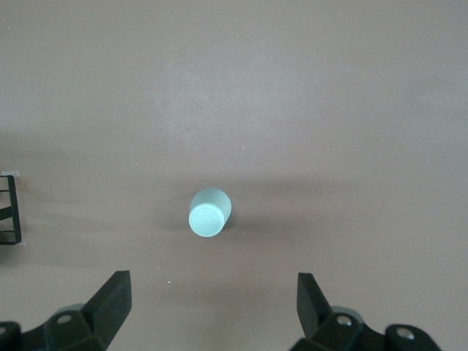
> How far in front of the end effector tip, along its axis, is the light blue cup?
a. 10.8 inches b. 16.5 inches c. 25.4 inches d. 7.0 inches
a.
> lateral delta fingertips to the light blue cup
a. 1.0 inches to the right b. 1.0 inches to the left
b.
